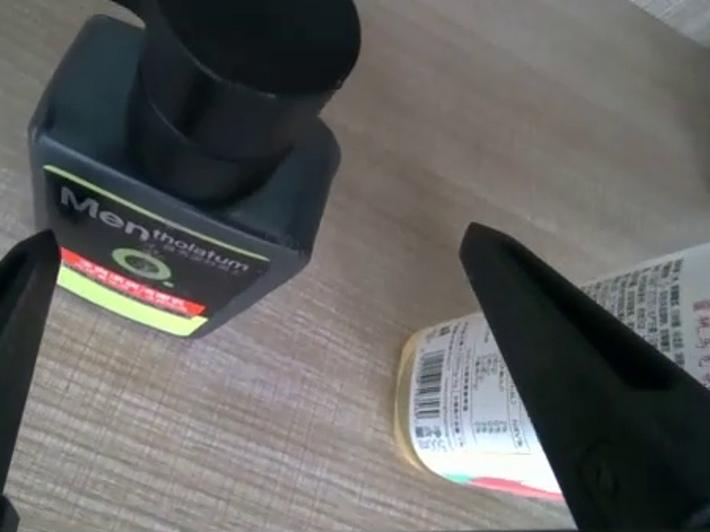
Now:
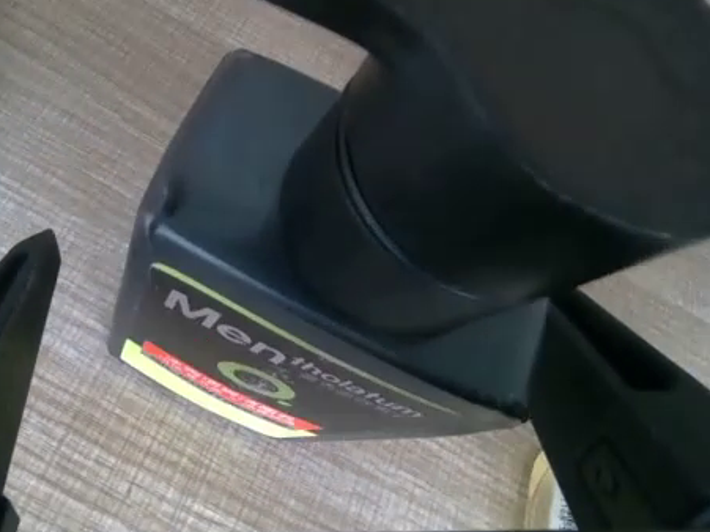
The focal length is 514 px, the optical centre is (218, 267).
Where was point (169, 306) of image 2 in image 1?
[64, 202]
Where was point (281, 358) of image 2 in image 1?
[146, 233]
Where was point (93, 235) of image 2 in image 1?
[23, 183]
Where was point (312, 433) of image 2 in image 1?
[203, 318]
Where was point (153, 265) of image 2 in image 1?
[44, 167]
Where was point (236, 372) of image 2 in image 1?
[126, 258]
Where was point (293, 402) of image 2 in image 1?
[172, 280]
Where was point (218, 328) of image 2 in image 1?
[100, 215]
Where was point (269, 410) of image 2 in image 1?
[163, 296]
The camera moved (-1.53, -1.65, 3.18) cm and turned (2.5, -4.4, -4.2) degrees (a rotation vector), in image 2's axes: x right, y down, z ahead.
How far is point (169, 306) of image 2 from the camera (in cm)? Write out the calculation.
Match in image 1: (64, 202)
Lens distortion: small
With the camera's turn undone = (64, 202) rotated by (-2.5, 4.4, 4.2) degrees = (111, 216)
Parallax in y = 216 − 306 = -90 px
Pixels from centre = 216 − 267 = -51 px
Depth = (focal length × move down − pixels from centre × move ahead) ÷ parallax = (514 × (-1.65) − (-51) × 3.18) ÷ (-90) = (-848.1 − (-162.18)) ÷ (-90) = -685.92 ÷ (-90) = 7.6 cm
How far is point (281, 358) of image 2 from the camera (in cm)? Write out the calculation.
Match in image 1: (146, 233)
Lens distortion: small
With the camera's turn undone = (146, 233) rotated by (-2.5, 4.4, 4.2) degrees = (188, 252)
Parallax in y = 252 − 358 = -106 px
Pixels from centre = 252 − 267 = -15 px
Depth = (focal length × move down − pixels from centre × move ahead) ÷ parallax = (514 × (-1.65) − (-15) × 3.18) ÷ (-106) = (-848.1 − (-47.7)) ÷ (-106) = -800.4 ÷ (-106) = 7.6 cm
